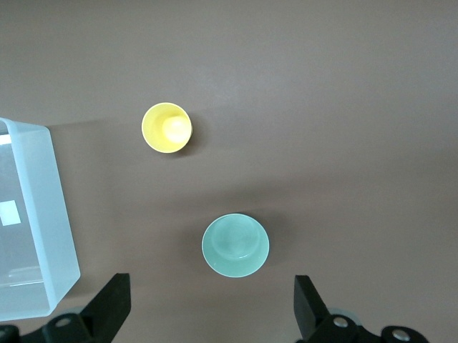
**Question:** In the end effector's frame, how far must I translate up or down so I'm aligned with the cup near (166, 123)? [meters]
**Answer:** It's 0.123 meters up.

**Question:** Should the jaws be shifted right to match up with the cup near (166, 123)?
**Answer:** no

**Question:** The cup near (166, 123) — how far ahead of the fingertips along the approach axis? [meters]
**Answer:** 0.333 meters along the approach axis.

